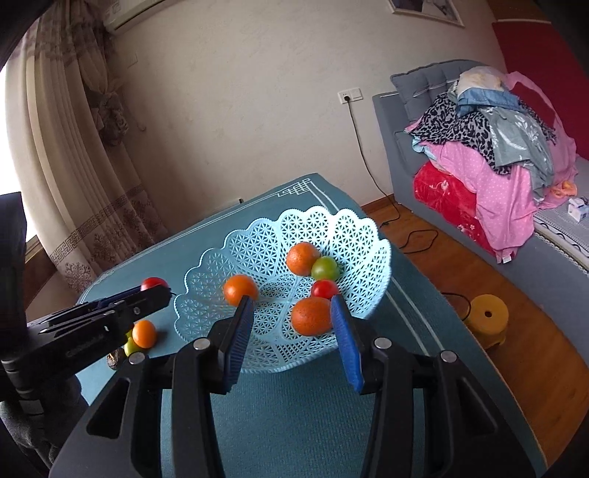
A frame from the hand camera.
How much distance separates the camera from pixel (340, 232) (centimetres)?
Roughly 26.2 cm.
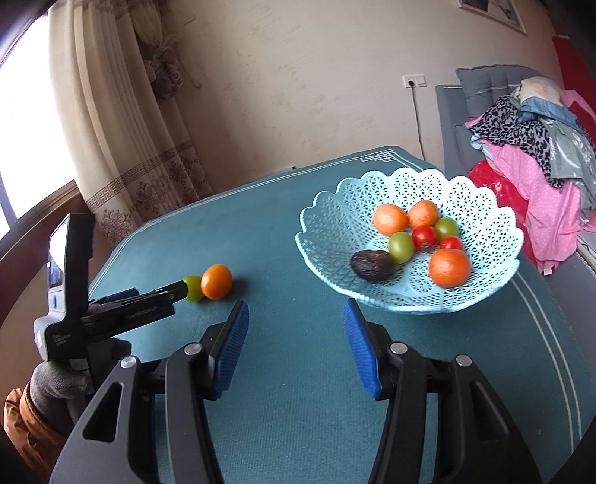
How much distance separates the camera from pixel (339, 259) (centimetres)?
Roughly 22.3 cm.
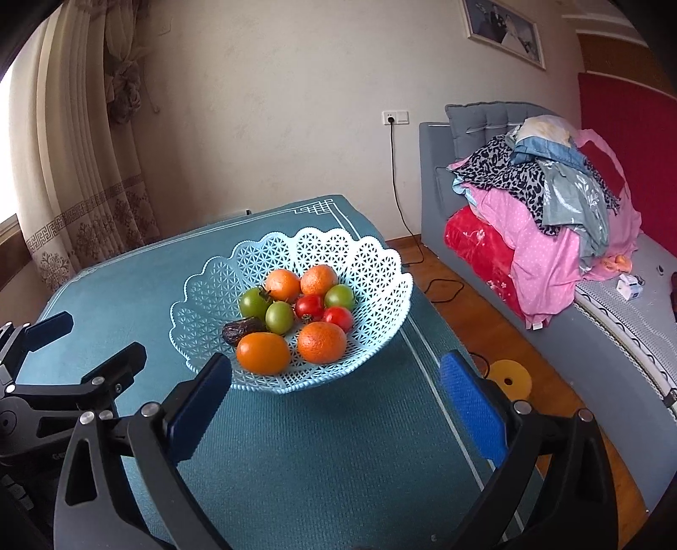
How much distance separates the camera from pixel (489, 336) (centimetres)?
Roughly 106.5 cm.
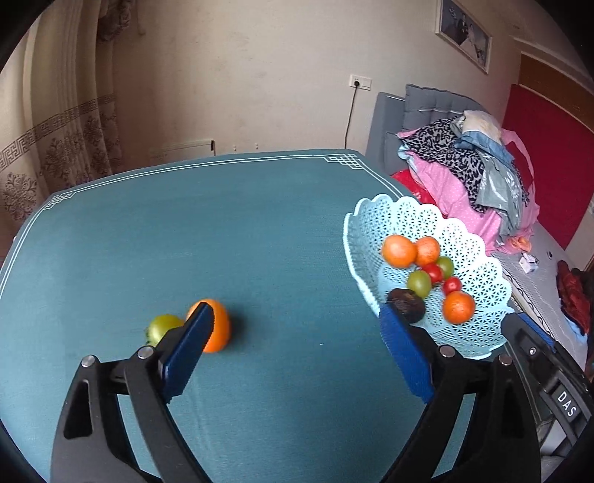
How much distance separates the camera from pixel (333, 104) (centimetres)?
Roughly 131.7 cm.
